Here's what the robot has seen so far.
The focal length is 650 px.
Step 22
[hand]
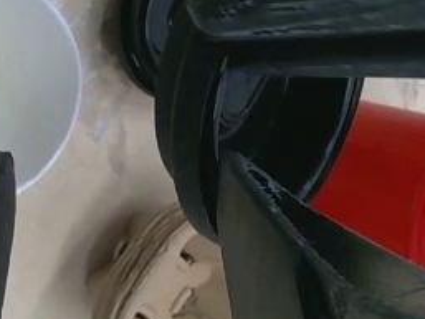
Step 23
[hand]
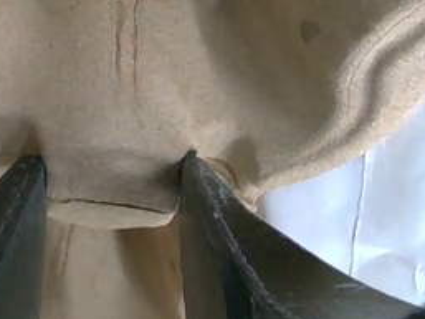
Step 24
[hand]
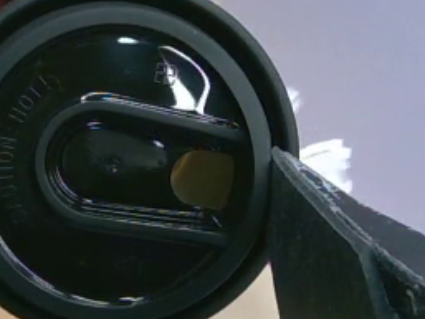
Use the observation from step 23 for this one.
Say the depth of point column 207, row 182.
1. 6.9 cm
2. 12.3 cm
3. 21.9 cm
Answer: 2. 12.3 cm
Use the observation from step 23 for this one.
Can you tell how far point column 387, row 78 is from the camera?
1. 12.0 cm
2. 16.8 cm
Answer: 1. 12.0 cm
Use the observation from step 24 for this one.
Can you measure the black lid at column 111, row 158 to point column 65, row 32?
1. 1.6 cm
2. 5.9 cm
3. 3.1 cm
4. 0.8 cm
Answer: 3. 3.1 cm
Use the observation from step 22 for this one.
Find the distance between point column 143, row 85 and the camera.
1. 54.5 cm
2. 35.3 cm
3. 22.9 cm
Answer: 2. 35.3 cm
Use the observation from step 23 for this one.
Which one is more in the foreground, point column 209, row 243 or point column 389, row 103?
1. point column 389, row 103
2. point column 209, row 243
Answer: 2. point column 209, row 243
